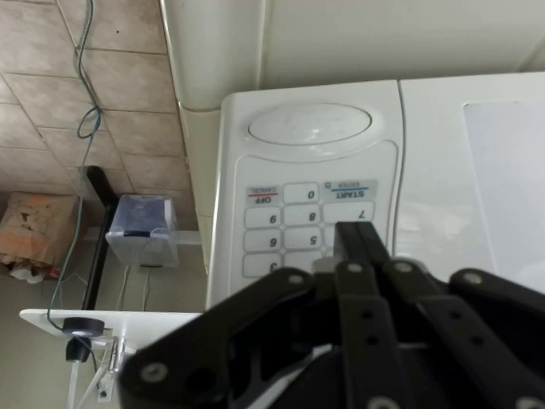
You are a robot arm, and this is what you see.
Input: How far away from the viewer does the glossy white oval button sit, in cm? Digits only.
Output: 21.9
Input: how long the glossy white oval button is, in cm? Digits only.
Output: 6.4
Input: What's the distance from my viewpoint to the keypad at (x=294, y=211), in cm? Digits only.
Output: 19.9
